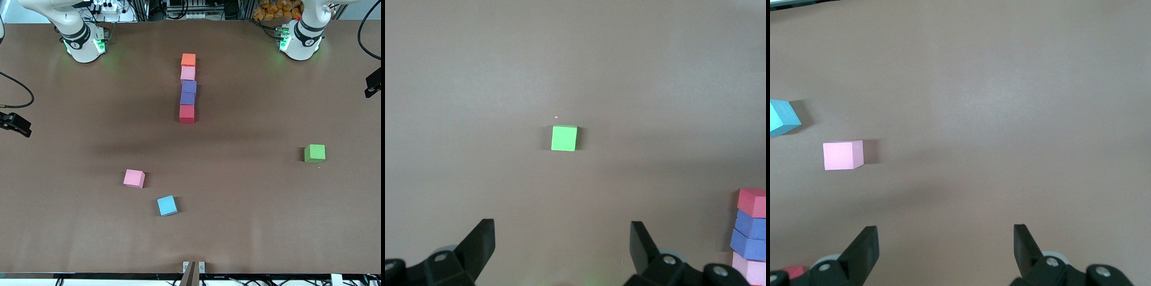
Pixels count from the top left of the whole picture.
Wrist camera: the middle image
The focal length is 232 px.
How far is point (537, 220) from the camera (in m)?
0.68
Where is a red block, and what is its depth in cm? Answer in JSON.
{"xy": [754, 203], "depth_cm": 60.1}
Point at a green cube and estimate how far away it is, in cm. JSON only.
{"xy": [563, 137], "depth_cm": 57.9}
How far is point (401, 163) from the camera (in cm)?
65.1
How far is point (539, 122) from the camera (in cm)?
62.9
